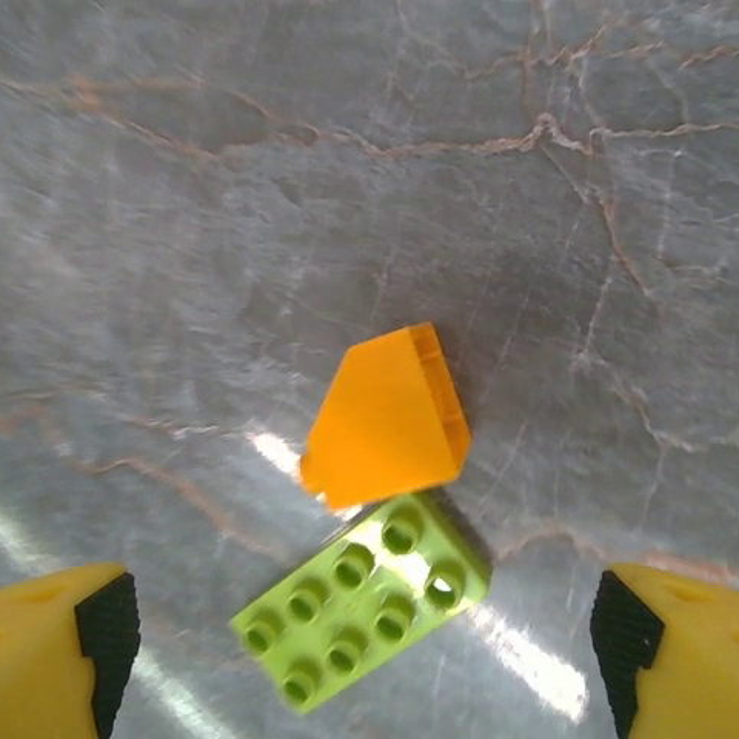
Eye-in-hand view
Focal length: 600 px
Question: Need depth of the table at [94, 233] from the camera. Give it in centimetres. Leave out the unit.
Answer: 16.9

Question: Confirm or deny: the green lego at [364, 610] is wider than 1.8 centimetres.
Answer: yep

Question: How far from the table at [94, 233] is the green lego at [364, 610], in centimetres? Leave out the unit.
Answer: 12.6

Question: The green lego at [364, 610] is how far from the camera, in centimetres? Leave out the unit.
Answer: 14.9

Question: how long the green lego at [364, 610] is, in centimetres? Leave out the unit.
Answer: 6.5

